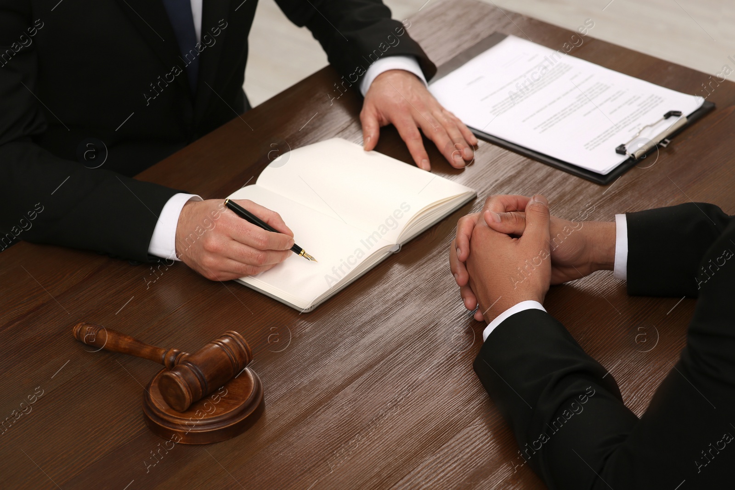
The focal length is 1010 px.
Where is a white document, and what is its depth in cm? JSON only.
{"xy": [557, 102], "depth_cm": 122.9}
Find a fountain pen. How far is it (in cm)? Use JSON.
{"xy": [264, 226], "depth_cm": 103.7}
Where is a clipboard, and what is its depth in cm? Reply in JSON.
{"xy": [548, 158], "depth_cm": 115.5}
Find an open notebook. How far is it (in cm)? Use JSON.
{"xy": [343, 215], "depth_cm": 109.0}
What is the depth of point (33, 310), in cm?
102.8
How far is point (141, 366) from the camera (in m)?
0.962
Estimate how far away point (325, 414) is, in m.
0.905
